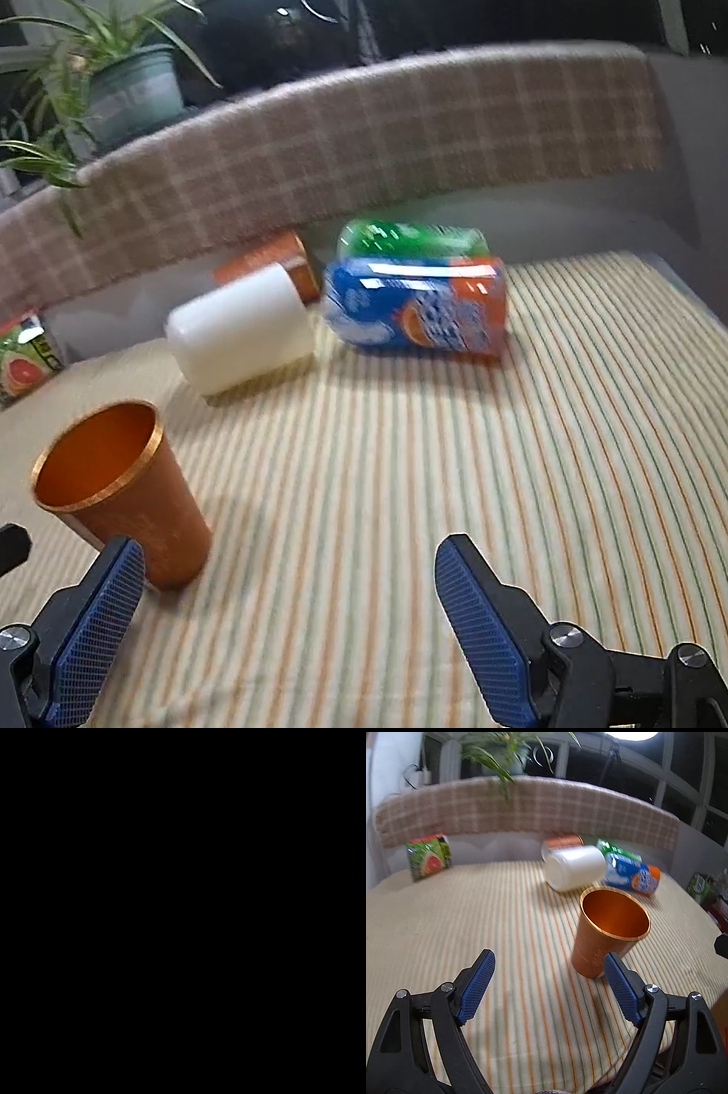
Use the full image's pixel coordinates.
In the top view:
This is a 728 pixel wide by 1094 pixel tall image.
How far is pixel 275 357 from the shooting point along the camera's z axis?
1.090 feet

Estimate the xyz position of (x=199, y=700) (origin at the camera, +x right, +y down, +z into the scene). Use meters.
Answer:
(-0.068, 0.147, 0.161)

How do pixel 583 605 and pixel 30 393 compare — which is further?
pixel 30 393

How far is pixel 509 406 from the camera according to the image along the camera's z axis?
0.278 metres

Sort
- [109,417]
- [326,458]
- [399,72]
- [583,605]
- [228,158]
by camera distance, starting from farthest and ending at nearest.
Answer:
1. [228,158]
2. [399,72]
3. [326,458]
4. [109,417]
5. [583,605]

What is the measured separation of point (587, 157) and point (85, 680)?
1.659 feet

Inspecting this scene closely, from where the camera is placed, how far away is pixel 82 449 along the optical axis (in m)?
0.211

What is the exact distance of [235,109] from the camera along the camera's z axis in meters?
0.378

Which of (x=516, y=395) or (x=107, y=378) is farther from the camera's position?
(x=107, y=378)

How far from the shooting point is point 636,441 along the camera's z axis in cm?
23.4

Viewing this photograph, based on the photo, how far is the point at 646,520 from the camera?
193mm

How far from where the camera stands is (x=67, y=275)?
0.454 meters

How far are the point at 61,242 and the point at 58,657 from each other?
1.647 feet

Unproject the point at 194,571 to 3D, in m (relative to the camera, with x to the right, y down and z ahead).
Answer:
(-0.085, 0.107, 0.217)

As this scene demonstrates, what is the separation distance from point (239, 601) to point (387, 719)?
95 millimetres

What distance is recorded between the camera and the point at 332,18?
916 millimetres

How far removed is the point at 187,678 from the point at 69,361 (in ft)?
1.554

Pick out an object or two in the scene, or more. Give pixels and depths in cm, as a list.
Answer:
- tablecloth [530,482]: 23.0 cm
- orange cup [125,492]: 17.0 cm
- green can [407,236]: 36.9 cm
- white cup [240,337]: 31.6 cm
- juice carton [16,360]: 41.3 cm
